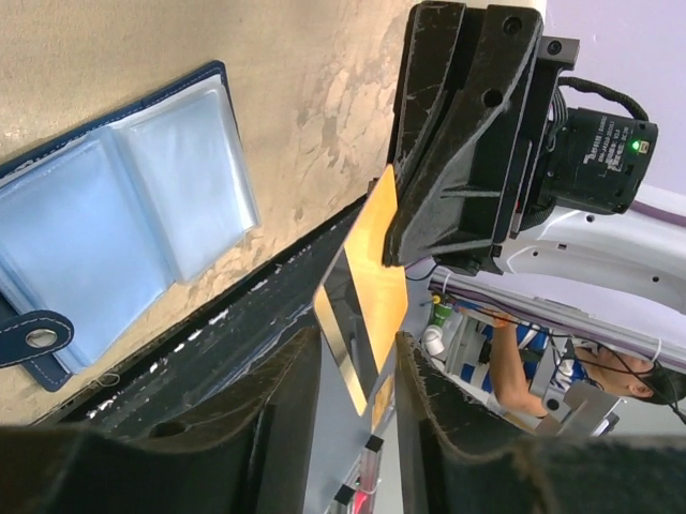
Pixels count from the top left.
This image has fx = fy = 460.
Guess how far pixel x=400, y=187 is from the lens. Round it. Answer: 17 centimetres
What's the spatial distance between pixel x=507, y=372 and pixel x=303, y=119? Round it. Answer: 124 centimetres
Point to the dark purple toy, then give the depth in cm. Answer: I don't see any dark purple toy in this image.
